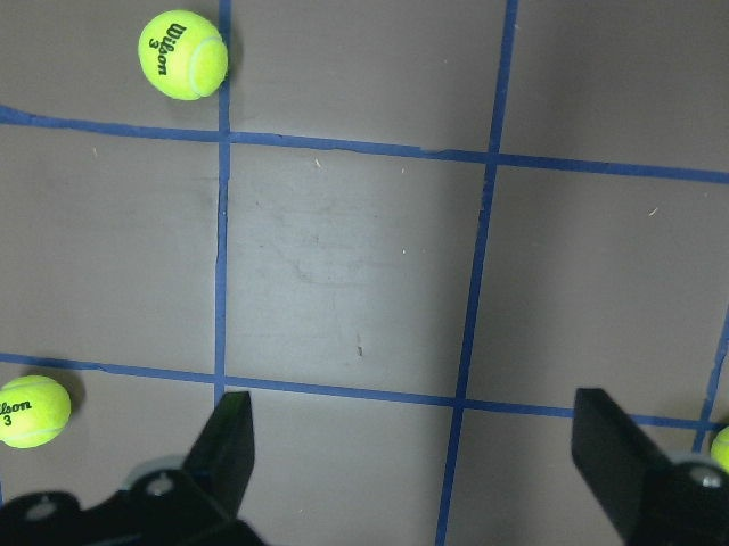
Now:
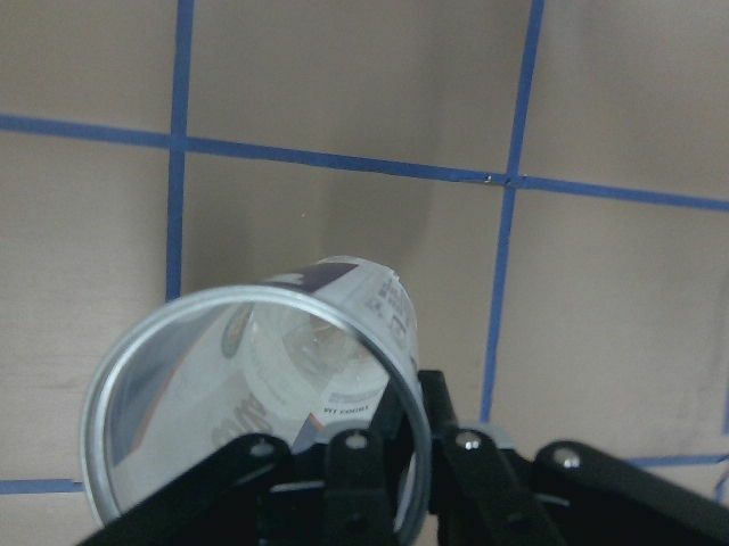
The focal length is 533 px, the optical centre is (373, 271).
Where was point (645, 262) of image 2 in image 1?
out of view
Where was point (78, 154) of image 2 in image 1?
out of view
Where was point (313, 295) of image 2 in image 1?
out of view
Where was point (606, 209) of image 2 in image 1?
out of view
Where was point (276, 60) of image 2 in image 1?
out of view
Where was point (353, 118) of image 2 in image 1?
out of view
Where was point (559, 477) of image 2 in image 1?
on the gripper
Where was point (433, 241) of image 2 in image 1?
out of view
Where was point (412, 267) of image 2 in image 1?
out of view
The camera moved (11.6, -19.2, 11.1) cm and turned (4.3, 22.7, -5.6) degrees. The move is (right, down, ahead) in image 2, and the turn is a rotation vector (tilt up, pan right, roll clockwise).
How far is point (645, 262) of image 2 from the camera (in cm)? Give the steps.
Match in image 1: out of view, so can't triangulate
Depth by eye ~ 47.7 cm
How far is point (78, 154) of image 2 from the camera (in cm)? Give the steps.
Match in image 1: out of view, so can't triangulate
Depth by eye ~ 33.6 cm
